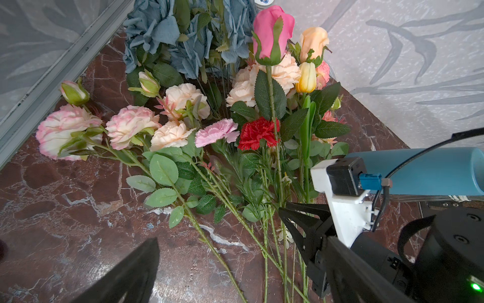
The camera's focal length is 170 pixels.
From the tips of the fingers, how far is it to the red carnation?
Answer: 6.6 in
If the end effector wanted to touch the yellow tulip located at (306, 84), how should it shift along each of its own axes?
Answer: right: 4.1 in, up: 2.1 in, forward: 8.7 in
